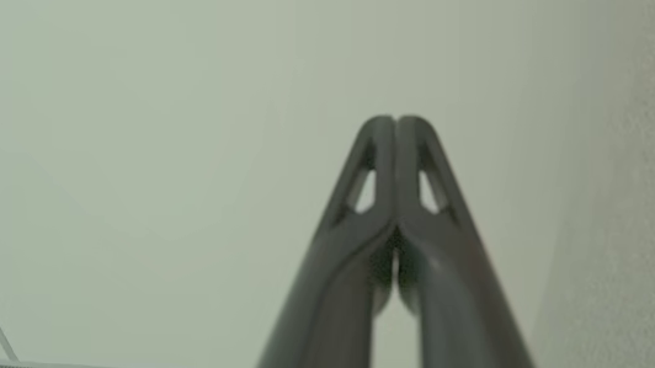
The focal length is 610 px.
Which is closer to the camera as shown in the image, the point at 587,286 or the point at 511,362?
the point at 511,362

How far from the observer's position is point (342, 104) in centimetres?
83.9

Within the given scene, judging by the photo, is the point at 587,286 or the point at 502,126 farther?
the point at 502,126

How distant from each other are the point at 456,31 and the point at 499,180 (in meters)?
0.271

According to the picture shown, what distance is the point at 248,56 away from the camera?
80.3 centimetres

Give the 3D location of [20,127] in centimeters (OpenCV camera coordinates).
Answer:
(-45.1, -8.7, 94.5)

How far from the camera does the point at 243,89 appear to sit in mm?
843

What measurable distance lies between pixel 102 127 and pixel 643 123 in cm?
78.9

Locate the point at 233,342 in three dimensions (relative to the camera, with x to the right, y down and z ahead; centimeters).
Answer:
(-18.3, 31.2, 129.1)

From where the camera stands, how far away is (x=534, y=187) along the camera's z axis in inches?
35.56

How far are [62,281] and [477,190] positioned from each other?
786 mm

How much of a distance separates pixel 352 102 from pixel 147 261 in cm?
52.1

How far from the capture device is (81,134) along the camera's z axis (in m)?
0.940

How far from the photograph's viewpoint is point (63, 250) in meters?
1.139

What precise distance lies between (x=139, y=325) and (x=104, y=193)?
36.2cm

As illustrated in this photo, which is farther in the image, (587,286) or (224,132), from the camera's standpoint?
(224,132)

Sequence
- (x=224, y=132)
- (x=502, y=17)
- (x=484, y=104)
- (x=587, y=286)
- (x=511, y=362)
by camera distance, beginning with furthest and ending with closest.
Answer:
(x=224, y=132), (x=484, y=104), (x=502, y=17), (x=587, y=286), (x=511, y=362)

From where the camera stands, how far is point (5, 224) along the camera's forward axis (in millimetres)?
1109

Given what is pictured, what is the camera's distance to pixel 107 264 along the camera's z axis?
1151 millimetres

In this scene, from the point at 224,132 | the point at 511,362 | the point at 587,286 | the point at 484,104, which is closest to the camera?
the point at 511,362

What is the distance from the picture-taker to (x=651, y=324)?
0.990 feet

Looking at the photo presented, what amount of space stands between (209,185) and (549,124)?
528 mm

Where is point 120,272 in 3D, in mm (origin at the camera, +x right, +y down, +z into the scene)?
(-367, 154, 1163)
